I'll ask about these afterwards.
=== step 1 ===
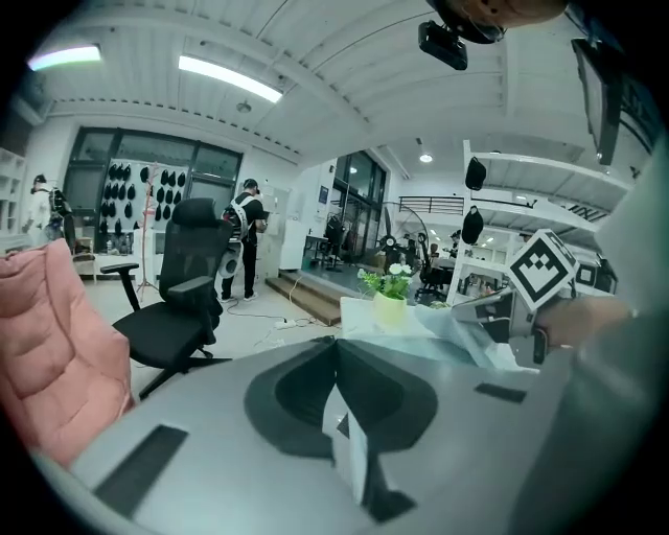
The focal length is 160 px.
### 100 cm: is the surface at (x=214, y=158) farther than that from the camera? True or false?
true

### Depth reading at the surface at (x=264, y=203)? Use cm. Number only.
261

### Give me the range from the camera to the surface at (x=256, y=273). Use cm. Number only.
273

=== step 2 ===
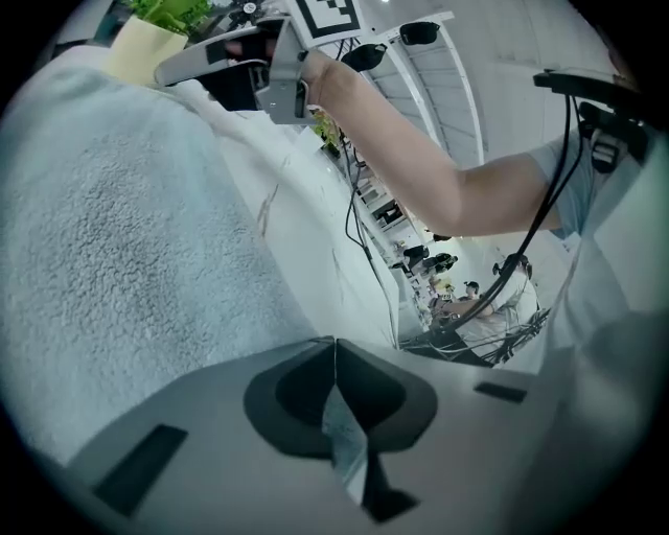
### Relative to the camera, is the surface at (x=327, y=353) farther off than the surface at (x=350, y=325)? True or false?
false

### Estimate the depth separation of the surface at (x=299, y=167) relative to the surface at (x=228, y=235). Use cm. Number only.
21

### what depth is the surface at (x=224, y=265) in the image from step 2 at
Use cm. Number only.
9

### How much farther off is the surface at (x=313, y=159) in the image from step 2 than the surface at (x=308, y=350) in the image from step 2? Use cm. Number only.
39

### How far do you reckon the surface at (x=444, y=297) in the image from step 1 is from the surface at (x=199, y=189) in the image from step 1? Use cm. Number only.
483

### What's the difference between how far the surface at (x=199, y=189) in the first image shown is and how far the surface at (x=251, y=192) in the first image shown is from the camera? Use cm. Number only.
42

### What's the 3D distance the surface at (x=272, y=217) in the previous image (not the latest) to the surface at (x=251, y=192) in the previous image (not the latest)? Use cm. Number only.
93

